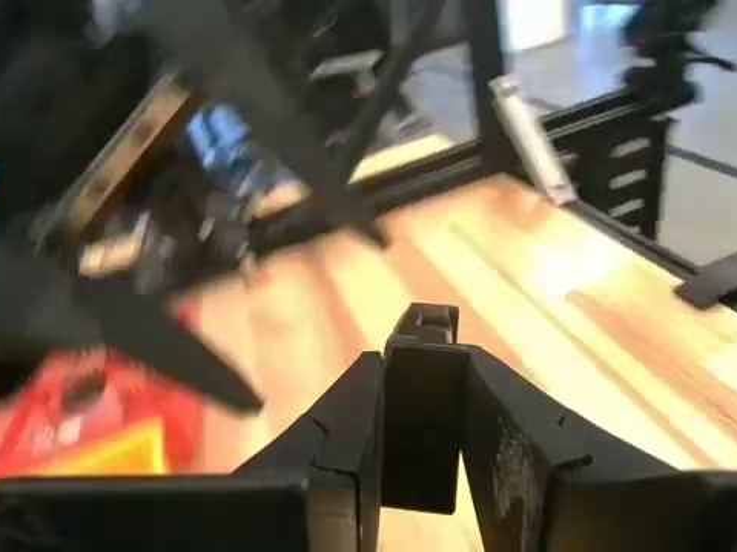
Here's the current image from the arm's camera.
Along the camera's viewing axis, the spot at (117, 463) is 27.3 centimetres out.
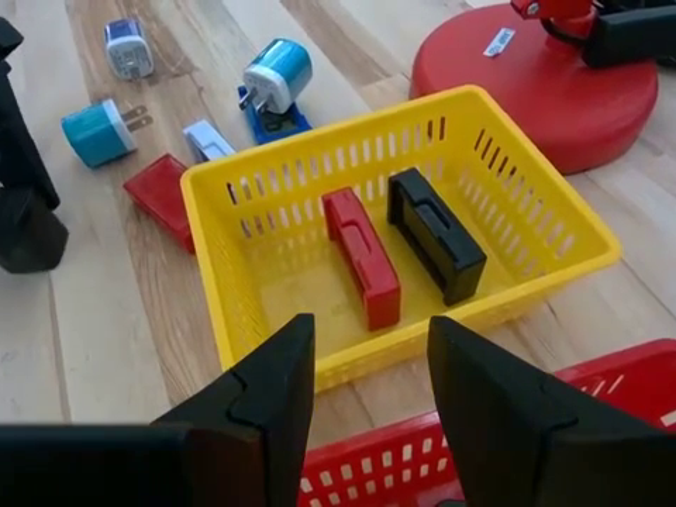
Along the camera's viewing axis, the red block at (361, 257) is 20.3 centimetres out.
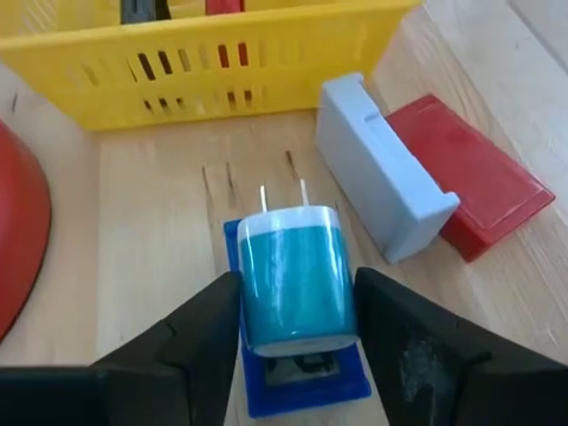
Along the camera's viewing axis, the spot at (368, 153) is 12.4 centimetres out.
